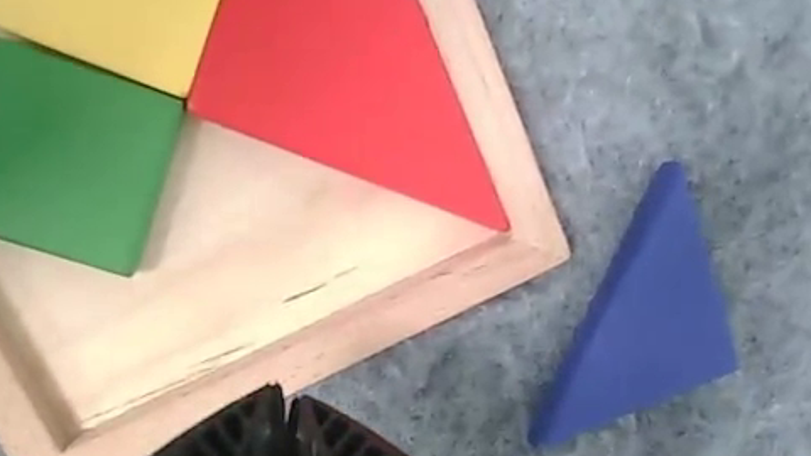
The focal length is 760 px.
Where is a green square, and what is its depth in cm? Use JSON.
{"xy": [68, 144], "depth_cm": 14.2}
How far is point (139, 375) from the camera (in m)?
0.159
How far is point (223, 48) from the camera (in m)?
0.143
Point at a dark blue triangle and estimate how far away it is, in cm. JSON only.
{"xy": [654, 342], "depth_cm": 16.6}
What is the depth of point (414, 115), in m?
0.151
